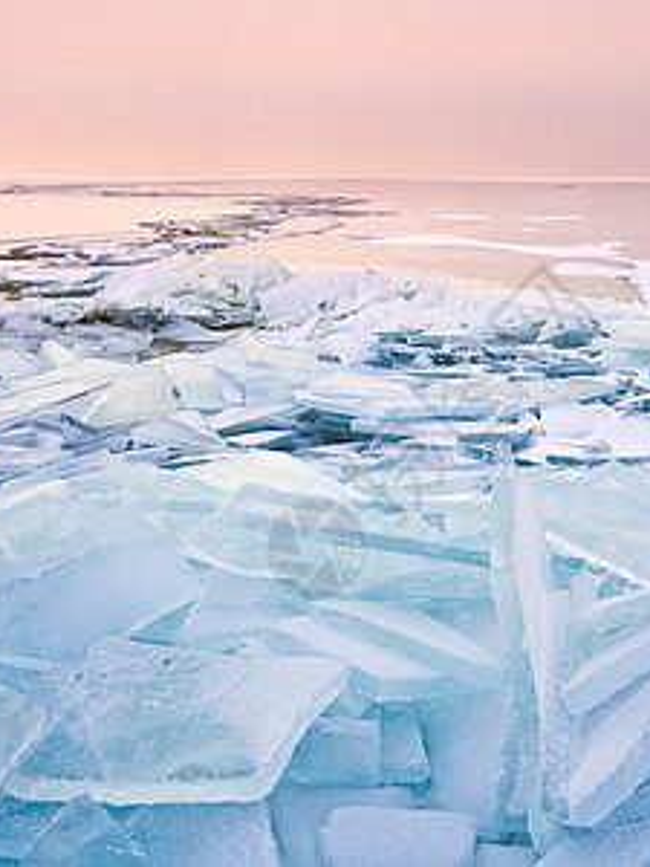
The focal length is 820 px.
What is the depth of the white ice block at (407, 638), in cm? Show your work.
Endpoints: (327, 600), (501, 676)
Real span ≈ 30.4 cm
Span in pixels = √((501 − 327)² + (676 − 600)²) = 190 px
Distance from the camera = focal length × real span ÷ span in pixels = 820 × 30.4 ÷ 190 = 131.2 cm
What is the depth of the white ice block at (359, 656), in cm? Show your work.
Endpoints: (279, 624), (434, 697)
Real span ≈ 26.0 cm
Span in pixels = √((434 − 279)² + (697 − 624)²) = 171 px
Distance from the camera = focal length × real span ÷ span in pixels = 820 × 26.0 ÷ 171 = 124.7 cm
